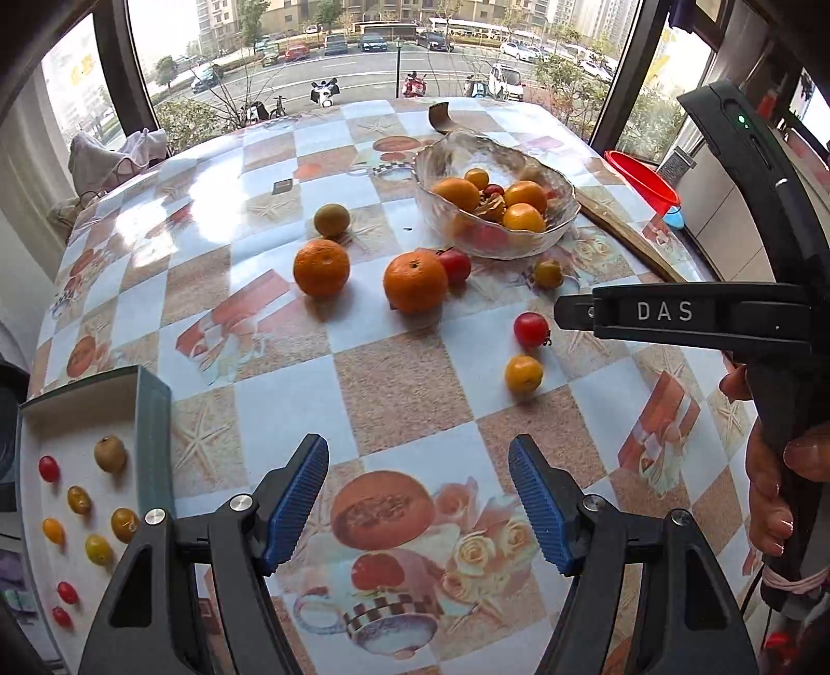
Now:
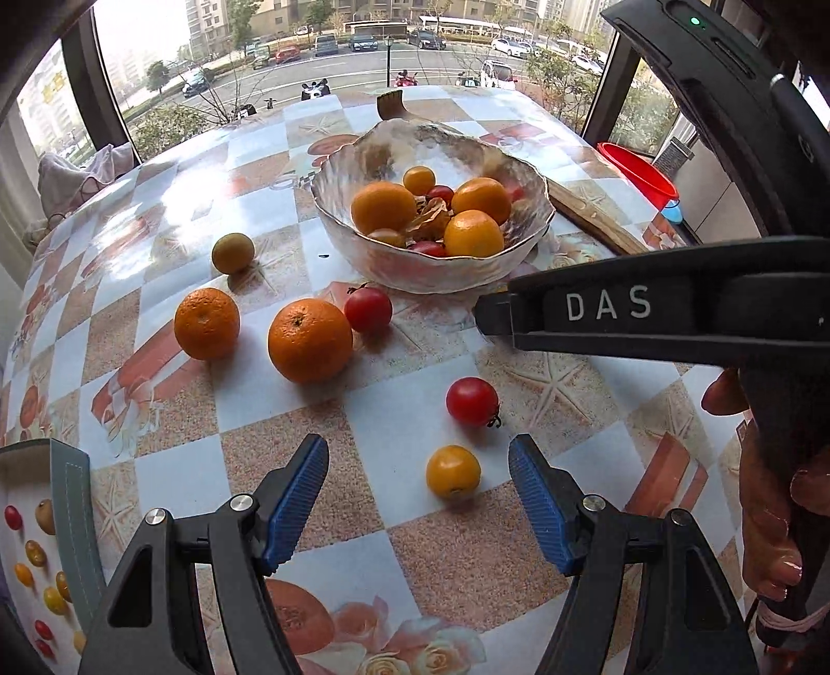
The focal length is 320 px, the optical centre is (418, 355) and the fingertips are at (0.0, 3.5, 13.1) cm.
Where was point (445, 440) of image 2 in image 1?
[515, 354]
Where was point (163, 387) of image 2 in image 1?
[268, 321]
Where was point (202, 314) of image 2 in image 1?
[326, 257]
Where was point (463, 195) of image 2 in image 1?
[514, 192]
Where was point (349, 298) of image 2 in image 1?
[442, 256]
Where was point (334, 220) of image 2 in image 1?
[438, 199]
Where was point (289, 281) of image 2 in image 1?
[383, 245]
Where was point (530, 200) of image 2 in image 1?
[560, 199]
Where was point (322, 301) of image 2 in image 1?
[429, 254]
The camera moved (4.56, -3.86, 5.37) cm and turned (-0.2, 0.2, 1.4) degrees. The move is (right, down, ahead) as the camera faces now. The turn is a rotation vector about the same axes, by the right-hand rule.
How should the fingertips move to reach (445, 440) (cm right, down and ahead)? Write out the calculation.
Match in image 1: (515, 354)
Lens distortion: small
Without the rotation = (515, 354) rotated by (0.2, -0.2, -1.4) degrees = (514, 351)
Disparity in y = 351 - 440 = -89 px
Pixels from centre = 351 - 355 = -4 px
Depth = (focal length · move down - pixels from centre · move ahead) / disparity = (320 · (-3.86) - (-4) · 5.37) / (-89) = (-1235.2 - (-21.48)) / (-89) = -1213.72 / (-89) = 13.6 cm
Right of the camera ≈ 1.2 cm
Down from the camera ≈ 3.8 cm
Offset = (right, down, depth) - fingertips = (1.2, 3.8, 13.6) - (0.0, 3.5, 13.1) = (1.2, 0.3, 0.5) cm
Between the fingers? maybe
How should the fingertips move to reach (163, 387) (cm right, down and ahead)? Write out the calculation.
Match in image 1: (268, 321)
Lens distortion: too large to triangulate
Estimated depth ≈ 13.9 cm
Right of the camera ≈ -14.5 cm
Down from the camera ≈ 1.8 cm
Offset = (right, down, depth) - fingertips = (-14.5, 1.8, 13.9) - (0.0, 3.5, 13.1) = (-14.5, -1.7, 0.8) cm
Between the fingers? no
